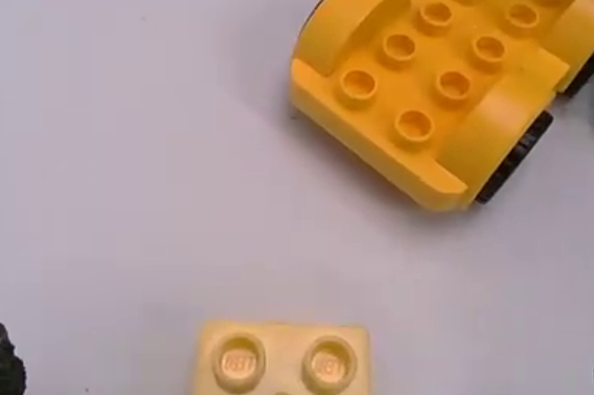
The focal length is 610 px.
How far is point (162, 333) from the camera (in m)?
0.13
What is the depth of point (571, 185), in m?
0.16
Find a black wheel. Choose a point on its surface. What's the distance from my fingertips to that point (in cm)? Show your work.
Where the fingertips would meet: pixel (306, 358), depth ~ 9.5 cm
Black wheel: pixel (543, 121), depth ~ 13.7 cm
Ahead = object depth - fingertip depth = 13.7 - 9.5 = 4.2 cm
Right of the fingertips ~ 5.4 cm
Down from the fingertips ~ -3.8 cm
Straight-line distance = sqrt(ahead**2 + right**2 + down**2) = sqrt(4.2**2 + 5.4**2 + (-3.8)**2) = 7.8 cm
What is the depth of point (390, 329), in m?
0.14
